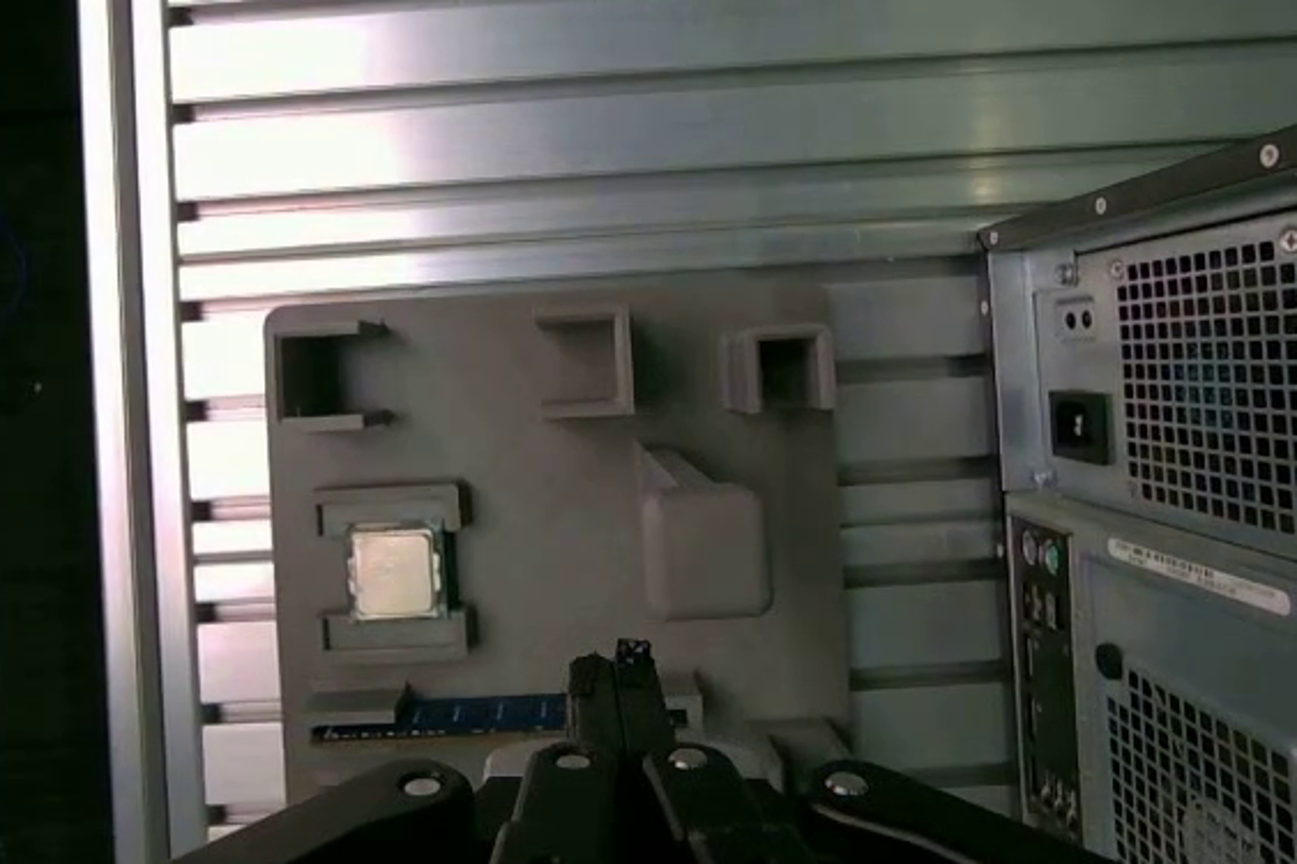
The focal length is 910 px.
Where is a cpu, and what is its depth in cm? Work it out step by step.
Location: (392, 574)
Opposite edges: (396, 526), (396, 618)
Span in the image = 618 − 526 = 92 px
Physical span ≈ 3.4 cm
Distance = focal length × physical span / span in the image = 910 × 3.4 / 92 = 33.6 cm
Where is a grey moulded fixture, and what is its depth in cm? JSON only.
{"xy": [583, 533], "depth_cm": 35.1}
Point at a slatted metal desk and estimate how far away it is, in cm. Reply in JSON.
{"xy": [583, 93], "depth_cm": 36.4}
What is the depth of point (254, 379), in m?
0.364
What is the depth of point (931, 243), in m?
0.359
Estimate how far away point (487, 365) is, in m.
0.355
